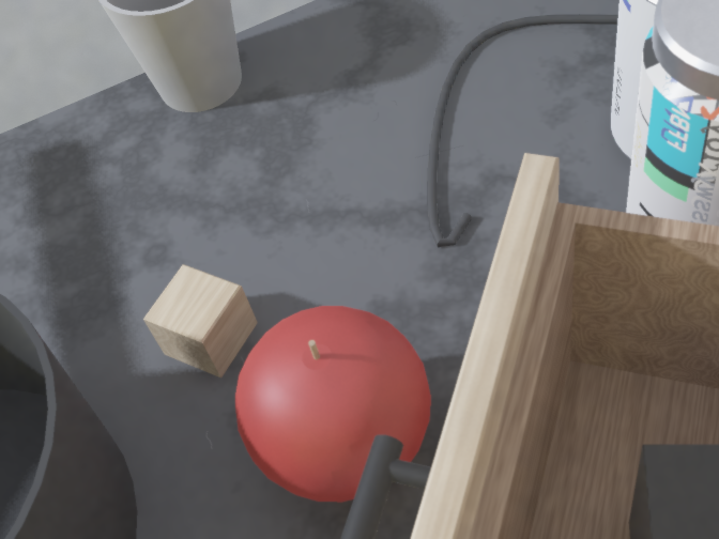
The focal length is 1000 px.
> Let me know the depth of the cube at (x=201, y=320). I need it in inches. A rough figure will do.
It's about 18 in away.
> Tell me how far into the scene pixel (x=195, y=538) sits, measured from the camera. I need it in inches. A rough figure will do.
I'd estimate 17 in.
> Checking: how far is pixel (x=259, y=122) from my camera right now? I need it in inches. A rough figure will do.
I'd estimate 22 in.
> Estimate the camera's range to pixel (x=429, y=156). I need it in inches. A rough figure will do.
It's roughly 21 in from the lens.
